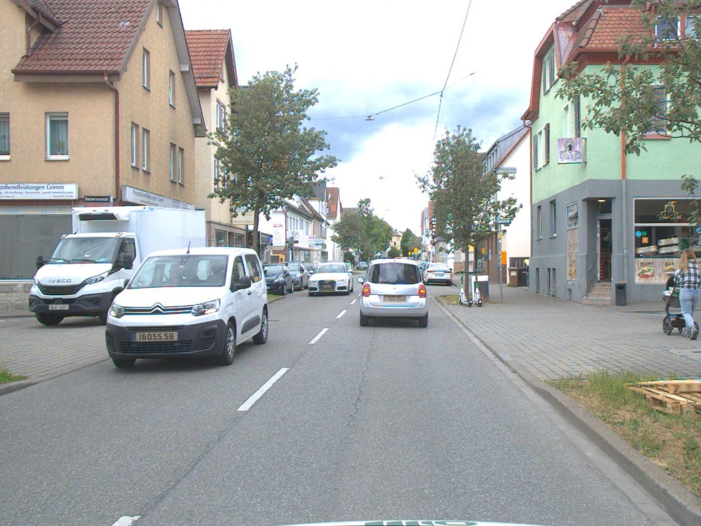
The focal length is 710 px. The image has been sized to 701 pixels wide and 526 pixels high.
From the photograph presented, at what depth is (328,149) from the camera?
28141mm

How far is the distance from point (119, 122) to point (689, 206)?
20926mm

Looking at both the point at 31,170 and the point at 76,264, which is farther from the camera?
the point at 31,170

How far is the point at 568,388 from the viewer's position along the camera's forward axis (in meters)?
8.21

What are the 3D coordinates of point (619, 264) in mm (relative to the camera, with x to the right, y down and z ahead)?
(8905, 46, 23065)

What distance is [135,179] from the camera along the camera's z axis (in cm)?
2581

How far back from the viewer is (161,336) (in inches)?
421

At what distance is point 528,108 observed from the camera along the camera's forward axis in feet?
103

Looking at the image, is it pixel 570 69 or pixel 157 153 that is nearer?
pixel 570 69

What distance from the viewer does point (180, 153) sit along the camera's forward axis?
103 feet

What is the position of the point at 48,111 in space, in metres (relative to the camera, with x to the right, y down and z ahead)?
(-10.04, -4.80, 24.07)

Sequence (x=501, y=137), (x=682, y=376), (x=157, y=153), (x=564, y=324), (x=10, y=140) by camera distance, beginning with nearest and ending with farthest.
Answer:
(x=682, y=376) → (x=564, y=324) → (x=10, y=140) → (x=157, y=153) → (x=501, y=137)

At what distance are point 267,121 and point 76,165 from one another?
25.3 ft

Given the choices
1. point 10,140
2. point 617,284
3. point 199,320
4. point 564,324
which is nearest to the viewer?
point 199,320

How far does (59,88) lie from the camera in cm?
2403

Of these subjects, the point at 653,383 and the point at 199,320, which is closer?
the point at 653,383

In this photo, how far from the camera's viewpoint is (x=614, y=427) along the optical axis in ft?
20.6

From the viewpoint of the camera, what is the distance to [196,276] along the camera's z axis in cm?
1366

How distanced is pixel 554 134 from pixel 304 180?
33.8ft

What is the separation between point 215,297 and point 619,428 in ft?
21.3

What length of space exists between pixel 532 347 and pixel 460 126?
56.9 ft

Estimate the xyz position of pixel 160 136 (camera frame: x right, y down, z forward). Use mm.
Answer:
(-7564, -4793, 28505)

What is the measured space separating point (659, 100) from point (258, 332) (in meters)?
8.28
